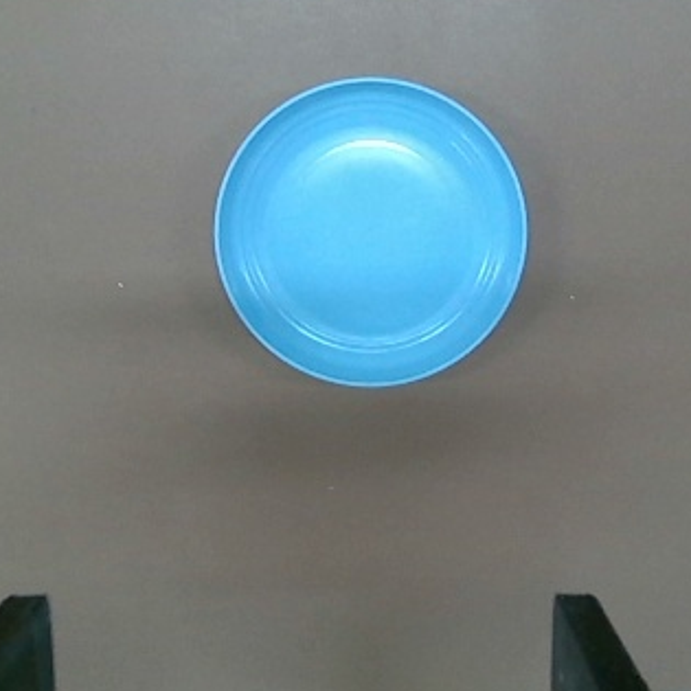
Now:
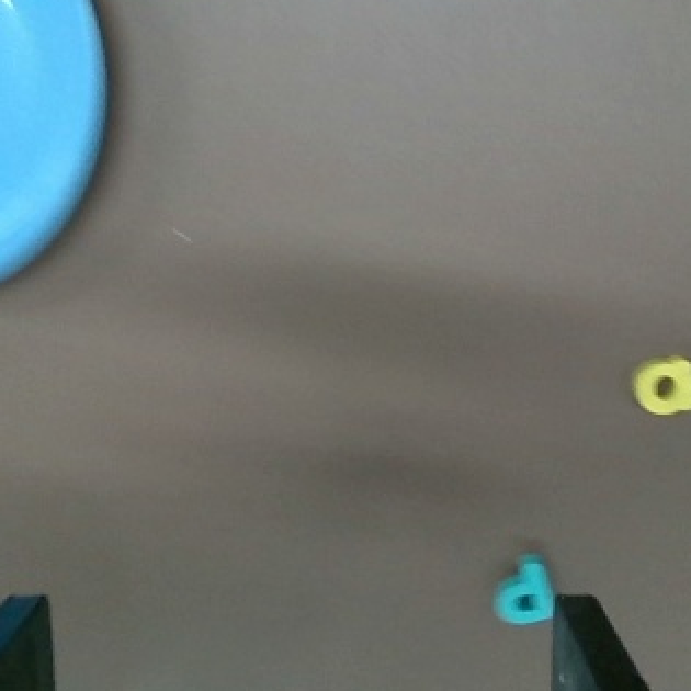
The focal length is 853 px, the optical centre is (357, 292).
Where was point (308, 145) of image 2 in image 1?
[645, 220]
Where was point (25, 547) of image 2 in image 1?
[489, 529]
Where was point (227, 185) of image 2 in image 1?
[596, 257]
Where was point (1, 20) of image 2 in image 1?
[440, 185]
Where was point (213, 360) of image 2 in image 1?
[602, 373]
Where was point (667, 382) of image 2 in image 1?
out of view
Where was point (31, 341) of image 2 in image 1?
[478, 388]
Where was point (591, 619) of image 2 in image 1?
on the gripper
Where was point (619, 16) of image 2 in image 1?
out of view
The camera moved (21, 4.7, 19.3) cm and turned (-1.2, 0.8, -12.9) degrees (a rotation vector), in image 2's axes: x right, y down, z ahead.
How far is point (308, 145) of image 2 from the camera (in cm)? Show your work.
Same point in image 1: (645, 220)
Lens distortion: small
Corrected for the turn = (645, 220) rotated by (1.2, -0.8, 12.9) degrees = (643, 267)
Disparity in x = 643 − 308 = 335 px
Pixels from centre = 643 − 357 = 286 px
Depth = (focal length × move right − pixels from centre × move ahead) / disparity = (853 × 21 − 286 × 19.3) / 335 = (17913 − 5519.8) / 335 = 12393.2 / 335 = 37.0 cm
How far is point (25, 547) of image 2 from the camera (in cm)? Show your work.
Same point in image 1: (489, 529)
Lens distortion: small
Corrected for the turn = (489, 529) rotated by (1.2, -0.8, 12.9) degrees = (422, 532)
Disparity in x = 422 − 25 = 397 px
Pixels from centre = 422 − 357 = 65 px
Depth = (focal length × move right − pixels from centre × move ahead) / disparity = (853 × 21 − 65 × 19.3) / 397 = (17913 − 1254.5) / 397 = 16658.5 / 397 = 42.0 cm
